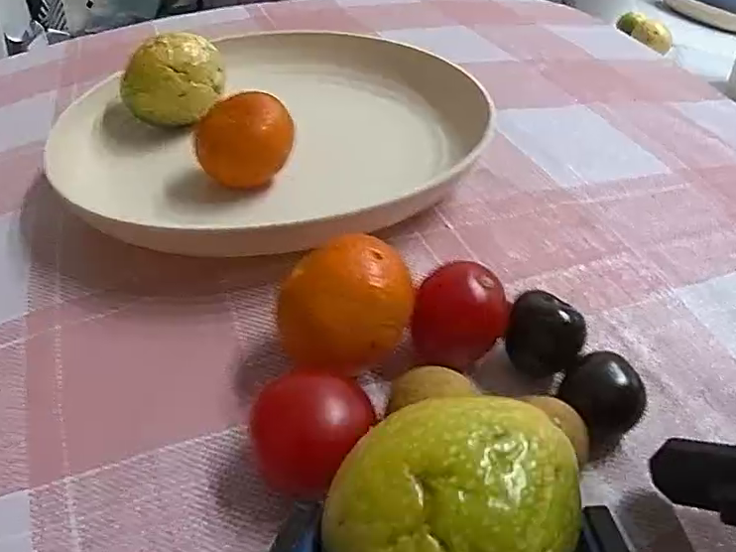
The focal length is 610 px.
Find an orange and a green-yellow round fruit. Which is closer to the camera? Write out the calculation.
Orange: pixel (347, 294), depth ~ 15.4 cm
Green-yellow round fruit: pixel (452, 514), depth ~ 9.8 cm
Comparison: 9.8 < 15.4
Closer to the camera: green-yellow round fruit
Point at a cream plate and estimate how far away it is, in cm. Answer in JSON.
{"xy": [392, 124], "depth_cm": 28.2}
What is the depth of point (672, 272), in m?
0.232
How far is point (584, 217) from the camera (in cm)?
25.0
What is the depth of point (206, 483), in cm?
14.8
